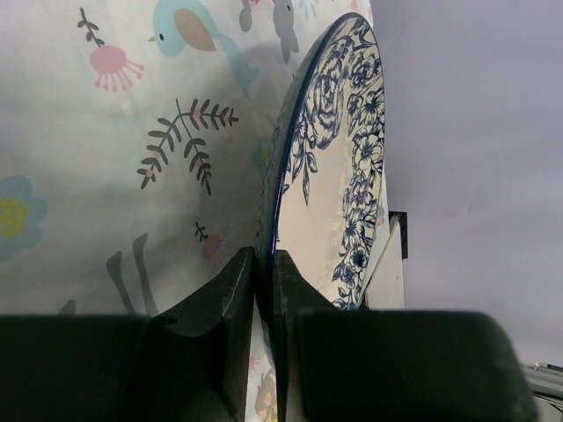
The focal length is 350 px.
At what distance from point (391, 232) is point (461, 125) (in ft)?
0.624

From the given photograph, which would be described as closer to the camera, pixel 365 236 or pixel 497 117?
pixel 365 236

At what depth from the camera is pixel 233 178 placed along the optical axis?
0.650 ft

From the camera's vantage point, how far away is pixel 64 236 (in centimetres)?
12.2

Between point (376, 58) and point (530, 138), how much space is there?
349mm

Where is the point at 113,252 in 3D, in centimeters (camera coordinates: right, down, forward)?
(-6.7, 1.5, 13.9)

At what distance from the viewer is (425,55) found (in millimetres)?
451

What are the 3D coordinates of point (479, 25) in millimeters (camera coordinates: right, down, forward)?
(243, -230, 409)

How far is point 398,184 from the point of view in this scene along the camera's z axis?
0.564 metres

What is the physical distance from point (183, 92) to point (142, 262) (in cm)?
8.2

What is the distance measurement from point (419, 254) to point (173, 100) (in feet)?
1.833

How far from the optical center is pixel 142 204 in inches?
5.84

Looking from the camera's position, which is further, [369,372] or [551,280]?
[551,280]

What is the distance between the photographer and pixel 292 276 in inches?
4.18

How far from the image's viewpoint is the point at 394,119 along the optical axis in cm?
51.1

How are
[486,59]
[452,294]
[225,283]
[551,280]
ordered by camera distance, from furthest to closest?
[452,294] → [551,280] → [486,59] → [225,283]

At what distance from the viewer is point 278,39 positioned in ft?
0.753
